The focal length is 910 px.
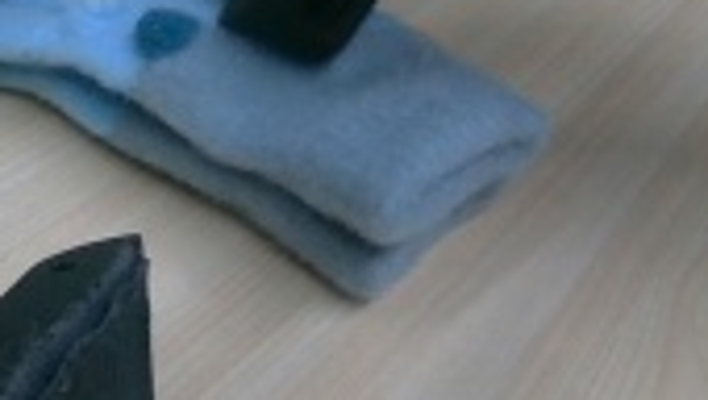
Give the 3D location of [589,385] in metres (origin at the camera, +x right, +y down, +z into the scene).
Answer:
(0.049, 0.039, 0.185)

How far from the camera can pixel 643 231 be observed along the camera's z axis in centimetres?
22.4

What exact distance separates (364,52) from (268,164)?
0.039 meters

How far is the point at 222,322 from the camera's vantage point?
0.175 m

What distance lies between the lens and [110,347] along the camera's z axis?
3.30 inches

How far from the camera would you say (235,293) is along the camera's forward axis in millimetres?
180

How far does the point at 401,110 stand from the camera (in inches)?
7.24

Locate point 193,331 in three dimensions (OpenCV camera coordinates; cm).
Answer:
(-3.0, 2.5, 17.2)

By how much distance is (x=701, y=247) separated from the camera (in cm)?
22.5

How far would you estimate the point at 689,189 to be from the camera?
24.1 cm

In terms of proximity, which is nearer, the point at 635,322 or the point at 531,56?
the point at 635,322

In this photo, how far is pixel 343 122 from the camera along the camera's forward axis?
0.179 metres

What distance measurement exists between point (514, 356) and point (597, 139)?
0.085 metres

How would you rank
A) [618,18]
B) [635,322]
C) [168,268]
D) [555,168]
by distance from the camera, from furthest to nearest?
[618,18], [555,168], [635,322], [168,268]

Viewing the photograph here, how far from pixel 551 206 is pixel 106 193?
0.346 feet

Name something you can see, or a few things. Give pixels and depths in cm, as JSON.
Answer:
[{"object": "glove", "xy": [376, 135], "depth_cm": 17.8}]

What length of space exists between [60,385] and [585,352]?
0.462 ft

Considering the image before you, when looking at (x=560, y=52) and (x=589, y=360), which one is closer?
(x=589, y=360)
